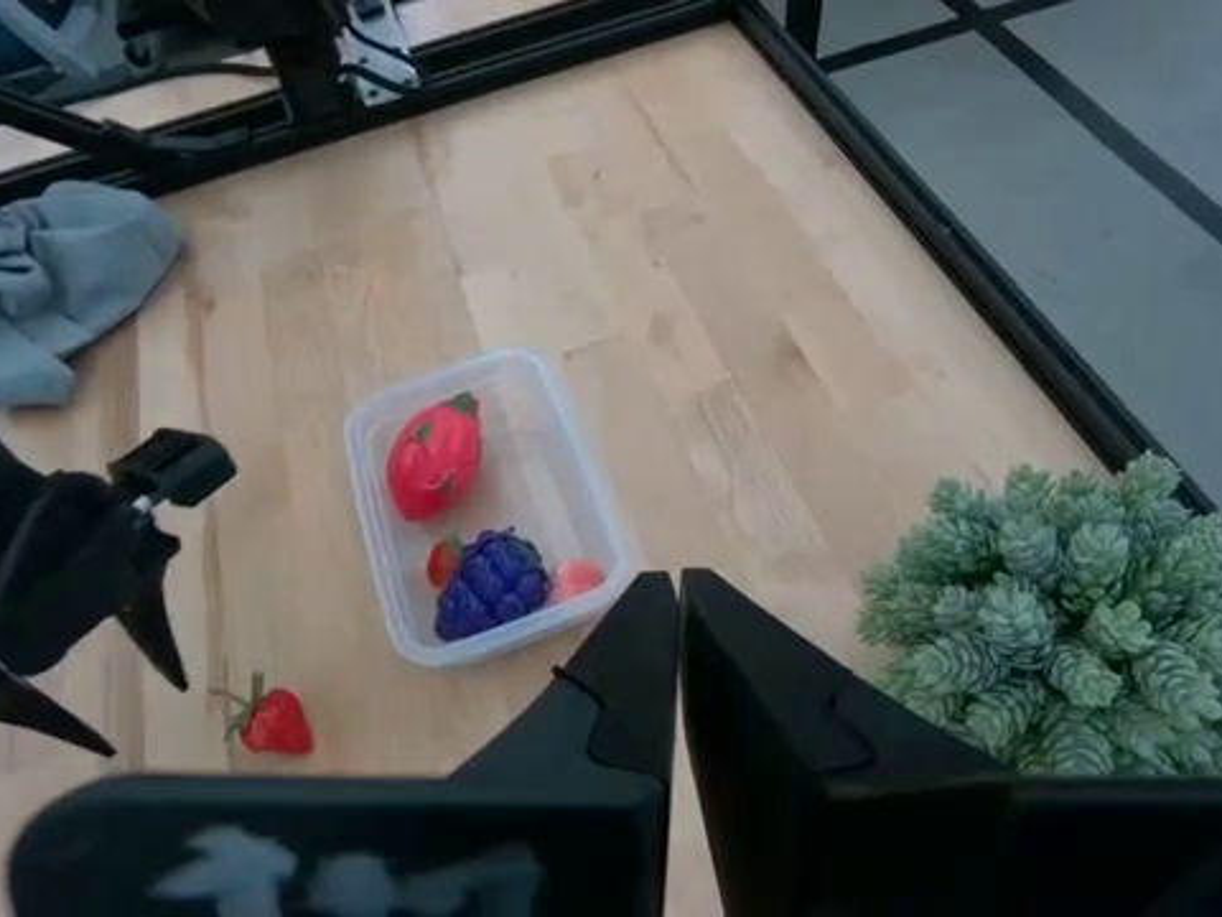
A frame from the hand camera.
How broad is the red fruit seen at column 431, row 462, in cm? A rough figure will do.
It's about 5 cm across.
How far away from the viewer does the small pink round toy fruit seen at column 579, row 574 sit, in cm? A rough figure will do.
42 cm from the camera.
